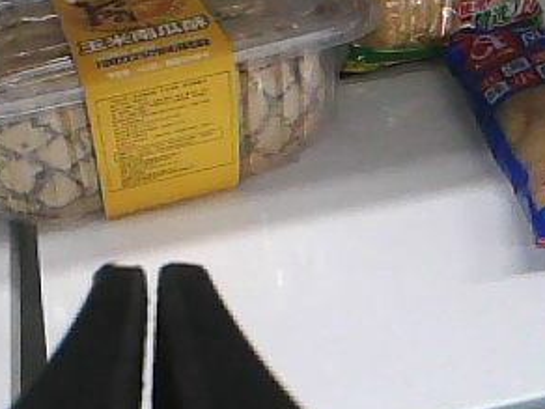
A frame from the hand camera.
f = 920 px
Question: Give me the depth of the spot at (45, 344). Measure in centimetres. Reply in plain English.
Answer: The distance between the lens and the spot at (45, 344) is 41.4 cm.

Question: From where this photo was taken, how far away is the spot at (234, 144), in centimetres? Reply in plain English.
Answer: The spot at (234, 144) lies at roughly 49.4 cm from the camera.

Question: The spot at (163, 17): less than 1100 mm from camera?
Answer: Yep.

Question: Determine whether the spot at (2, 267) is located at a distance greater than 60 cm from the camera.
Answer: Nope.

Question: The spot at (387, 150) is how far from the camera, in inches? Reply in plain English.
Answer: The camera sees the spot at (387, 150) at a depth of 21.2 in.

